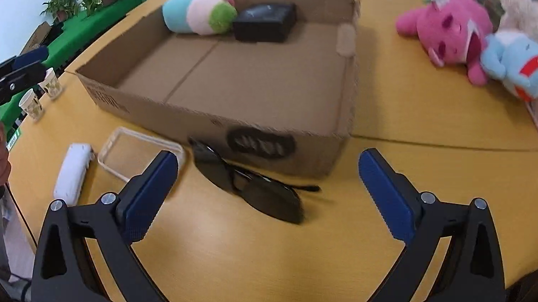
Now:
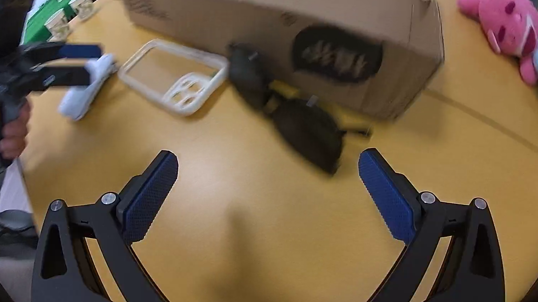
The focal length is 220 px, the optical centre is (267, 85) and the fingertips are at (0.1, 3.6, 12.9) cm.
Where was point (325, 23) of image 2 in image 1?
[243, 125]
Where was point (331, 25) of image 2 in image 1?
[248, 126]
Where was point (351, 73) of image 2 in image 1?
[277, 153]
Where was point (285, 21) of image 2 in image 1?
[214, 123]
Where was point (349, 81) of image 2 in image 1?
[278, 157]
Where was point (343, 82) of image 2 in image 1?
[274, 158]
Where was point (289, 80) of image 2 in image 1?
[235, 158]
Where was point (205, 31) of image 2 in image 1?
[159, 124]
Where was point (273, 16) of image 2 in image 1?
[205, 121]
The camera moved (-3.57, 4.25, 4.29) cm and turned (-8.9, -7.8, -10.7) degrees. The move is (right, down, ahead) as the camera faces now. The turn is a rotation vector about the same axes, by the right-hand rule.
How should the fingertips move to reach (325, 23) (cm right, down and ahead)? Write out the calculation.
In image 1: (243, 125)
Lens distortion: small
Without the rotation = (243, 125) rotated by (8.9, 7.8, 10.7) degrees = (269, 88)
Disparity in y = 88 - 23 = 65 px
Pixels from centre = 88 - 85 = 3 px
Depth = (focal length * move down - pixels from centre * move ahead) / disparity = (220 * 4.25 - 3 * 4.29) / 65 = (935 - 12.87) / 65 = 922.13 / 65 = 14.2 cm
Right of the camera ~ 4.0 cm
Down from the camera ~ -4.3 cm
From the fingertips = (right, down, depth) - fingertips = (4.0, -4.3, 14.2) - (0.1, 3.6, 12.9) = (3.9, -7.9, 1.3) cm
If I closed now, would that point be between the fingertips? no
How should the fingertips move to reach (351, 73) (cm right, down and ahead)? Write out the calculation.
In image 1: (277, 153)
Lens distortion: too large to triangulate
Depth ~ 15.1 cm
Right of the camera ~ 6.1 cm
Down from the camera ~ -0.9 cm
From the fingertips = (right, down, depth) - fingertips = (6.1, -0.9, 15.1) - (0.1, 3.6, 12.9) = (6.0, -4.5, 2.2) cm
If I closed now, would that point be between the fingertips? no
